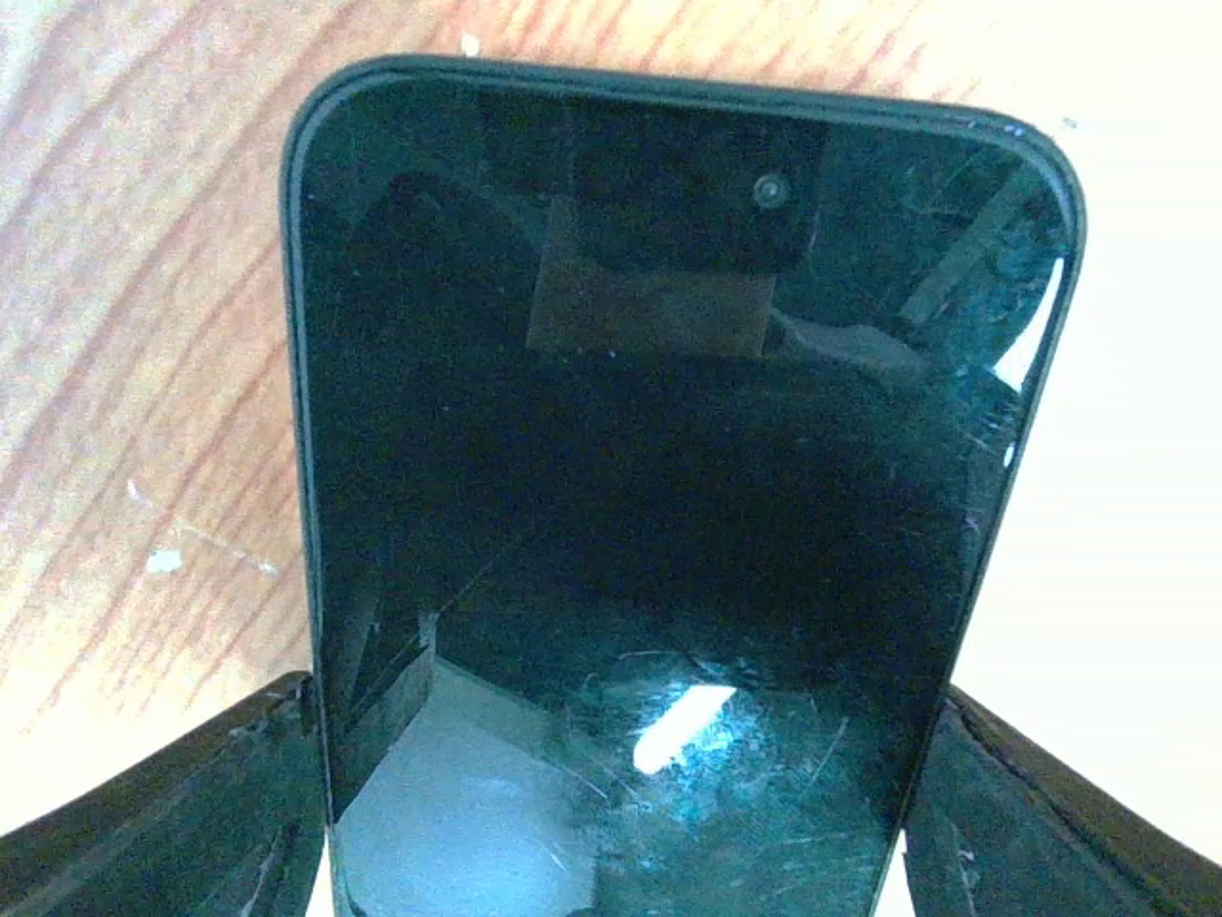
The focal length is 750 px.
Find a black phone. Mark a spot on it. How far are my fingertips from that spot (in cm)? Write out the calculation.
Where the fingertips would meet: at (621, 709), depth ≈ 9.6 cm
Black phone: at (673, 362), depth ≈ 7.1 cm
Ahead = object depth - fingertip depth = 7.1 - 9.6 = -2.5 cm
Right of the fingertips ≈ 0.4 cm
Down from the fingertips ≈ -4.1 cm
Straight-line distance = sqrt(ahead^2 + right^2 + down^2) = sqrt((-2.5)^2 + 0.4^2 + (-4.1)^2) = 4.8 cm
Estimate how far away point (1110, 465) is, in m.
0.08
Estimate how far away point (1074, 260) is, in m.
0.07
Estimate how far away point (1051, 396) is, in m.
0.08
